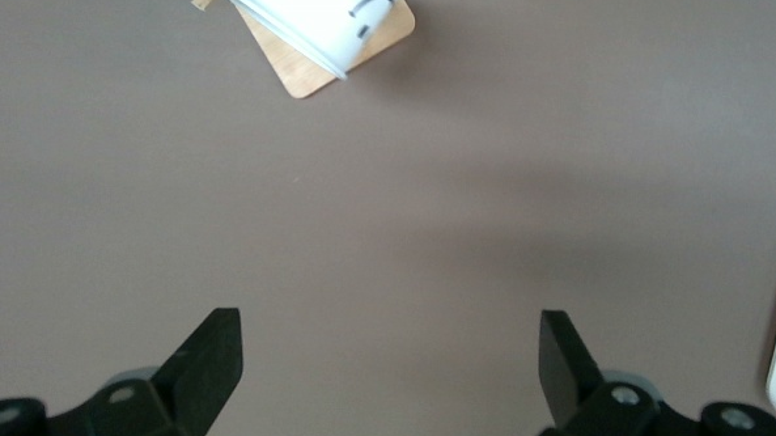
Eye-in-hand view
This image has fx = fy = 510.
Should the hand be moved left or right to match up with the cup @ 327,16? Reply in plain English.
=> From the hand's current position, the cup @ 327,16 is to the left.
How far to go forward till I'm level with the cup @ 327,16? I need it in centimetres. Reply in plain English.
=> In the gripper's forward direction, the gap from the tips to the cup @ 327,16 measures 12.8cm.
